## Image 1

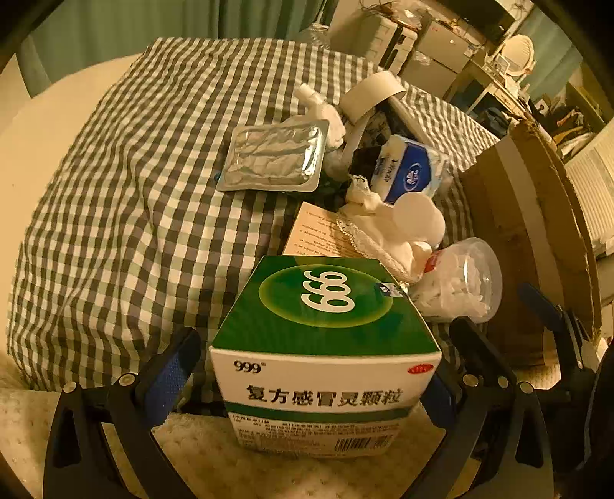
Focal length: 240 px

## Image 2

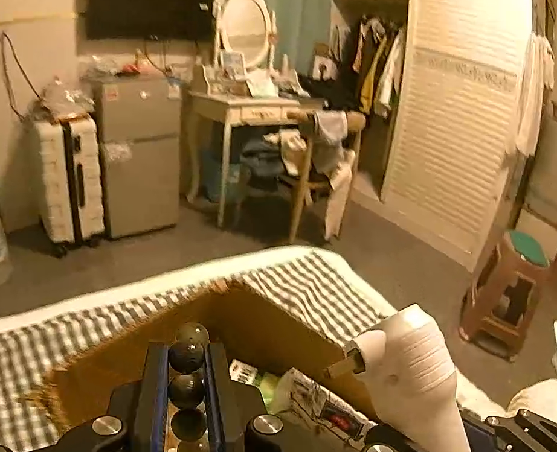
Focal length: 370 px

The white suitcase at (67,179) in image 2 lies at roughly 1407 millimeters from the camera.
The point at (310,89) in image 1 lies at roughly 206 millimeters from the camera.
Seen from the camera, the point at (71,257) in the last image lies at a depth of 1515 millimeters.
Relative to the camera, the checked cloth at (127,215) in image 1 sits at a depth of 162 millimeters.
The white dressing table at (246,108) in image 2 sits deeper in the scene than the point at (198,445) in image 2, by 1729 millimeters.
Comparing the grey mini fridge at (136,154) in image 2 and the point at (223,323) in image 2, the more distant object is the grey mini fridge at (136,154) in image 2.
